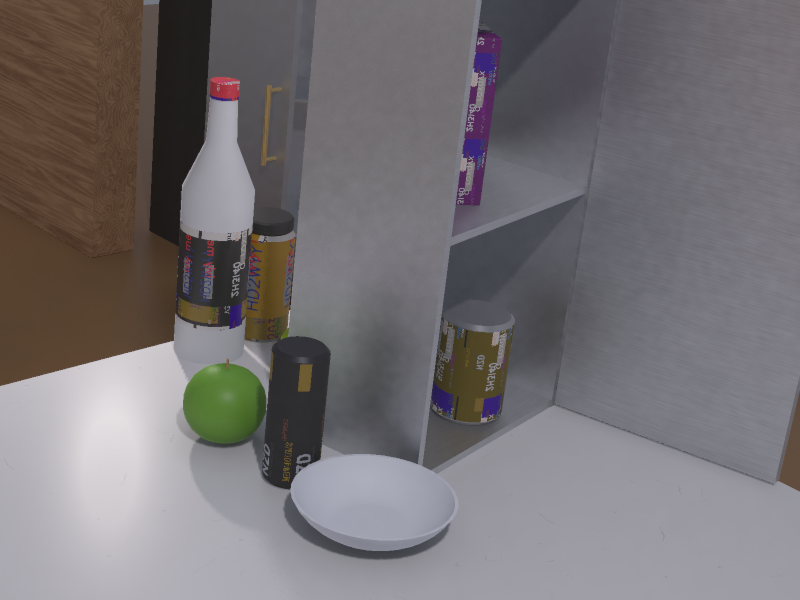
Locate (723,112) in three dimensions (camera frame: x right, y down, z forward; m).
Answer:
(0.303, -0.176, 1.378)

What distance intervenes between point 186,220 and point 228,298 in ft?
0.308

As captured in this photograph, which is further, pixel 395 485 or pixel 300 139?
pixel 300 139

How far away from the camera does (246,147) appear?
3012 millimetres

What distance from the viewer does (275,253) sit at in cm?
159.5

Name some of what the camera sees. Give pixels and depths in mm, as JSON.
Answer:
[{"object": "bottle", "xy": [215, 239], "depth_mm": 1519}, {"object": "bowl", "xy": [374, 501], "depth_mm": 1337}]

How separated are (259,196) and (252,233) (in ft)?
4.699

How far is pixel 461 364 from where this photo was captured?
1462mm

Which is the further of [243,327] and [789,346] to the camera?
[243,327]

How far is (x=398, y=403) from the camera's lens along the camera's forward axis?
1363mm

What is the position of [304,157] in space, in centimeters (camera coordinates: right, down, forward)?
(-8.8, -13.1, 135.6)

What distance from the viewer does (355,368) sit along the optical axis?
1.384 metres

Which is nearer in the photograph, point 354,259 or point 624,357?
point 354,259

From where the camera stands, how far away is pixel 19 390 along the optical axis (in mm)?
1472

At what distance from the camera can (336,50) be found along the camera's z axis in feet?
4.274

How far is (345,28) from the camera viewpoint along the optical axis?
129.1 cm

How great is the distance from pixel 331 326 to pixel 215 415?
13.7 cm

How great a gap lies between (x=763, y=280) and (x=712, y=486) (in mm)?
209
